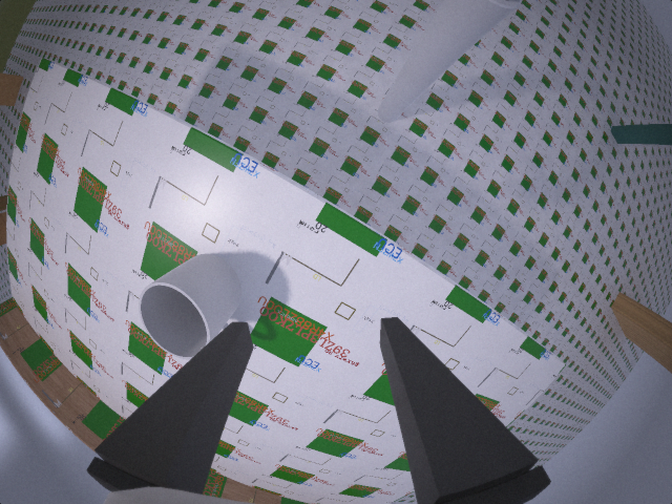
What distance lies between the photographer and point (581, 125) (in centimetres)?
93.1

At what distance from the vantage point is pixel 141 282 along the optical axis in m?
0.30

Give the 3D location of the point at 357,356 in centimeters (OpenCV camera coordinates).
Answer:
(2.9, 13.9, 32.8)

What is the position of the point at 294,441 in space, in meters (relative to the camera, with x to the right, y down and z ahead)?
(-0.076, 0.348, 0.388)

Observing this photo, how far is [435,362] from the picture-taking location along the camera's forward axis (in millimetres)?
69

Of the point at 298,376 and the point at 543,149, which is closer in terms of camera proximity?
the point at 298,376

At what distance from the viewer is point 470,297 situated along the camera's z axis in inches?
11.97

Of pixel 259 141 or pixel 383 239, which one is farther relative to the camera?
pixel 259 141

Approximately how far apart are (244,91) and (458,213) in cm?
111.9

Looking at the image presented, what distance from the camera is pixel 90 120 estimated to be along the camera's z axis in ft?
0.77

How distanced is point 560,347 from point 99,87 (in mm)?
2507

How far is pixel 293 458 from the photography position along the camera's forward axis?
1.335 feet

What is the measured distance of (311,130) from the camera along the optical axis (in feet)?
3.33

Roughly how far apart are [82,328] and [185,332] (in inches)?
14.09

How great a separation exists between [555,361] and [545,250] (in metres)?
1.12

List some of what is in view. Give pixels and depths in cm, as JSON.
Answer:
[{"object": "mug", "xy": [180, 314], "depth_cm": 27.5}]

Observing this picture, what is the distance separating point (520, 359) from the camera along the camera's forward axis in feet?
1.11
